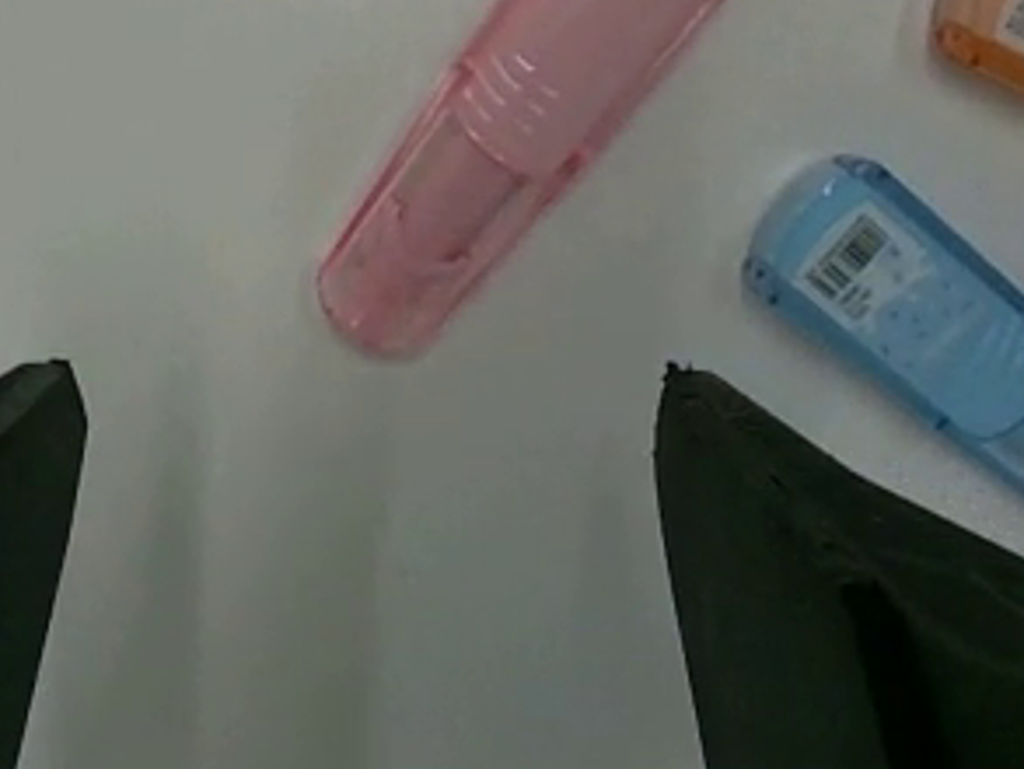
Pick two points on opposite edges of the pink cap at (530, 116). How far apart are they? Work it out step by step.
True span ≈ 2.5 cm
Endpoints: (456, 63), (589, 159)
Apparent span = √((589 − 456)² + (159 − 63)²) = 164 px
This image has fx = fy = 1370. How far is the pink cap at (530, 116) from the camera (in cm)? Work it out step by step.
Distance from the camera = focal length × true span / apparent span = 1370 × 2.5 / 164 = 20.9 cm
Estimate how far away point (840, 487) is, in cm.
10.7
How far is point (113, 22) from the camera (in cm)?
21.4
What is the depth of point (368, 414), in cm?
22.4
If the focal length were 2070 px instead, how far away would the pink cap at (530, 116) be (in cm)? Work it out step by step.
Distance from the camera = focal length × true span / apparent span = 2070 × 2.5 / 164 = 31.6 cm
